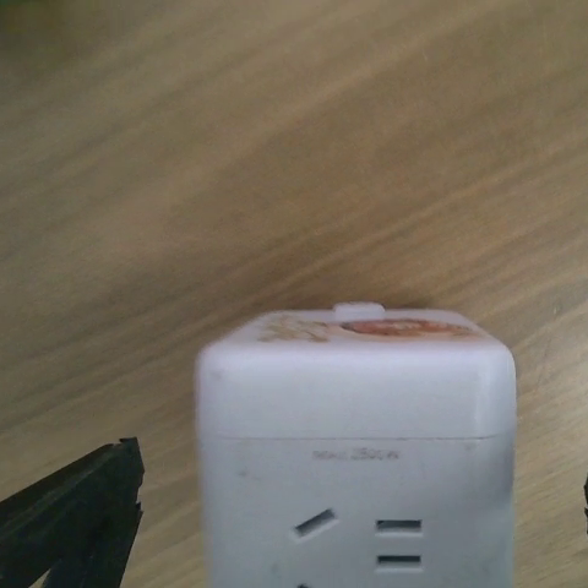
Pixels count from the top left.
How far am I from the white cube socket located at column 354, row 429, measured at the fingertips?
22 millimetres
